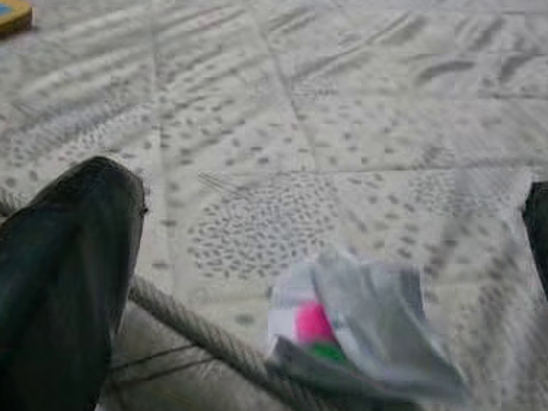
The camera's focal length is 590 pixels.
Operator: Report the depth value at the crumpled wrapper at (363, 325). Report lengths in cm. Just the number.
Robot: 24.6
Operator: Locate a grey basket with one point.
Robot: not in the image
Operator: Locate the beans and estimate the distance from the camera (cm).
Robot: not visible
